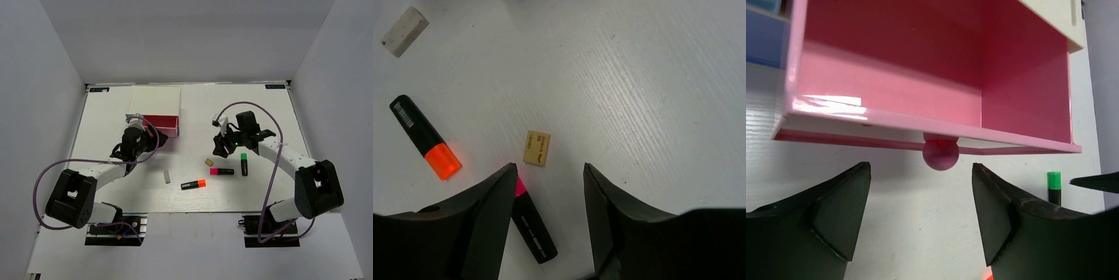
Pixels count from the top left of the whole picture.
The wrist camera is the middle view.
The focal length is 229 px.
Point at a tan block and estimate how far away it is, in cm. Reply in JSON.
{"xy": [536, 148], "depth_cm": 23.0}
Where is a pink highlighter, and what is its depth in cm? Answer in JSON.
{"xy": [533, 230], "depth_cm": 23.0}
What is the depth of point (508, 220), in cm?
12.4
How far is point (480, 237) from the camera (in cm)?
8.0
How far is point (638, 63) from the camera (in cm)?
22.6
